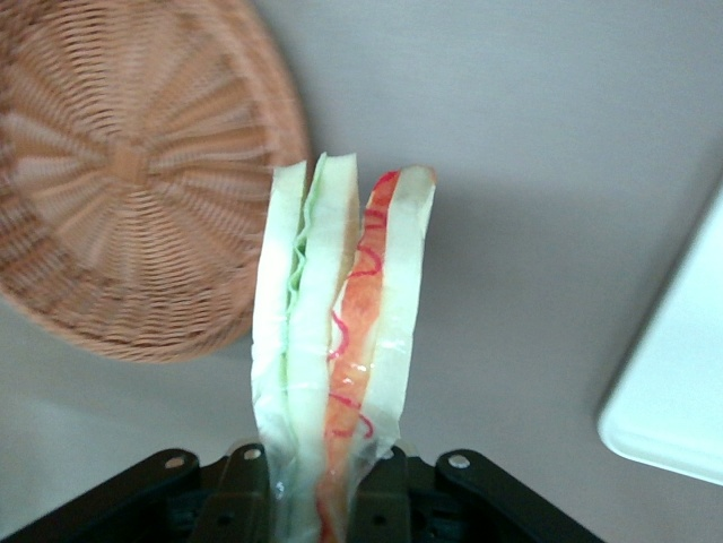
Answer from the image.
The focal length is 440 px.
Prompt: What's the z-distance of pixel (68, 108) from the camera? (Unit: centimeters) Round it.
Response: 32 centimeters.

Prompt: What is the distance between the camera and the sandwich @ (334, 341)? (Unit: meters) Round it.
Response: 0.12 meters.

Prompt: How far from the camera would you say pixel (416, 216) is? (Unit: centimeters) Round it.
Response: 13 centimeters.

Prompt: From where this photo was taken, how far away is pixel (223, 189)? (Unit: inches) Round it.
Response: 13 inches.

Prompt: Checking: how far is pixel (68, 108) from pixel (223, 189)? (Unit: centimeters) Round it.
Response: 13 centimeters.

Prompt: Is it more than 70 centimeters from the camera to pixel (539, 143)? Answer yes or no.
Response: No.

